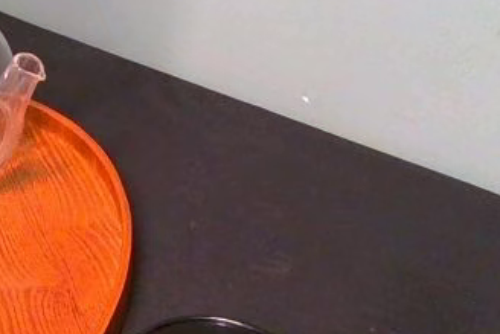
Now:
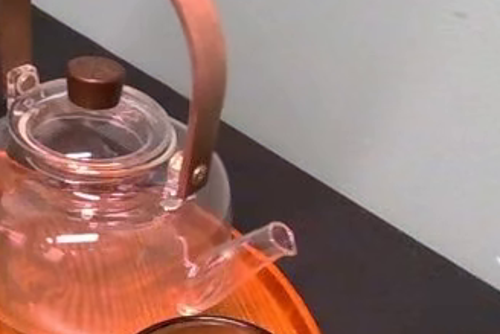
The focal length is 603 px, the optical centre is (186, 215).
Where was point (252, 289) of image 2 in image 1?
[60, 150]
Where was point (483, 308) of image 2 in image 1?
[290, 139]
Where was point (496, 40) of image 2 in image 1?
out of view
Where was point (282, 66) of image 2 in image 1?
out of view
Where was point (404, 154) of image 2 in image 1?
[206, 19]
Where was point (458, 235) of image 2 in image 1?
[266, 84]
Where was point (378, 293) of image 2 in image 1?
[191, 142]
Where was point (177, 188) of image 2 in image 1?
out of view
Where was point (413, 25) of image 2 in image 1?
out of view
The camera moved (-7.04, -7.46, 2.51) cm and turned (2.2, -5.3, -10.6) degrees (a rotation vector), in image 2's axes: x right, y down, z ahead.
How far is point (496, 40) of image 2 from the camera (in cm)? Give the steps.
Same point in image 1: out of view, so can't triangulate
Depth ≈ 34.3 cm
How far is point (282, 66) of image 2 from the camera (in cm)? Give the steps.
Same point in image 1: out of view, so can't triangulate
Depth ≈ 46.1 cm
